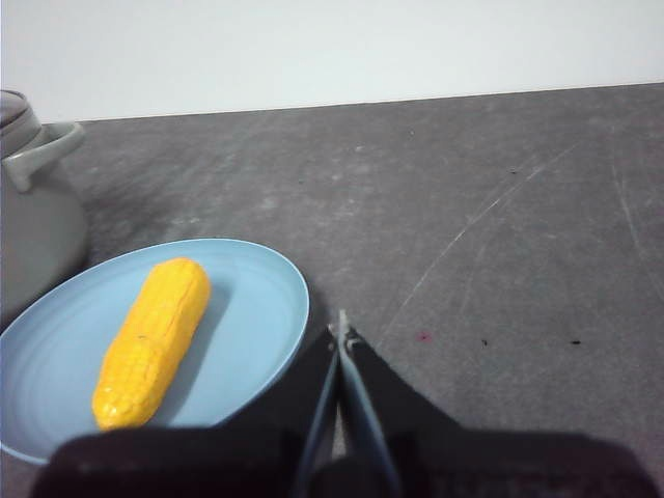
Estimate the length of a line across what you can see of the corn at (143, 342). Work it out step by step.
Physical size ≈ 3.8 cm
Edges: (119, 330), (179, 361)
Apparent size = sqrt((179 - 119)^2 + (361 - 330)^2) = 68 px
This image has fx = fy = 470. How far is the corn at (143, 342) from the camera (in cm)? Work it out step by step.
Depth = focal length * physical size / apparent size = 470 * 3.8 / 68 = 26.3 cm
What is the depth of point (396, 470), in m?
0.068
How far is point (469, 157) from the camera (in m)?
0.525
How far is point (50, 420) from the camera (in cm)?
26.2
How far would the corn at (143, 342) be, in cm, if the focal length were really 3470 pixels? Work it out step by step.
Depth = focal length * physical size / apparent size = 3470 * 3.8 / 68 = 193.9 cm
